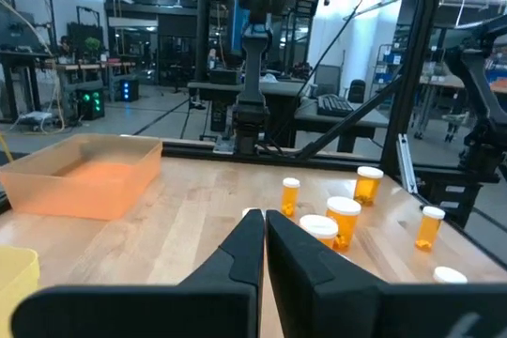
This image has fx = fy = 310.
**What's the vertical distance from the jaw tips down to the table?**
19.1 centimeters.

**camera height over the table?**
24.8 centimeters.

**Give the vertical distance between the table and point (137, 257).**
0.0 centimeters.

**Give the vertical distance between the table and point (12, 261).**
5.9 centimeters.

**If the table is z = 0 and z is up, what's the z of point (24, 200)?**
2.4 centimeters.

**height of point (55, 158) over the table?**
3.9 centimeters.

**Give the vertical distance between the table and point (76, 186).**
5.6 centimeters.

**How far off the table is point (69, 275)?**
0.0 centimeters.

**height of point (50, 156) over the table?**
4.9 centimeters.

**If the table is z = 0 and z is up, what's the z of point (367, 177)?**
5.5 centimeters.

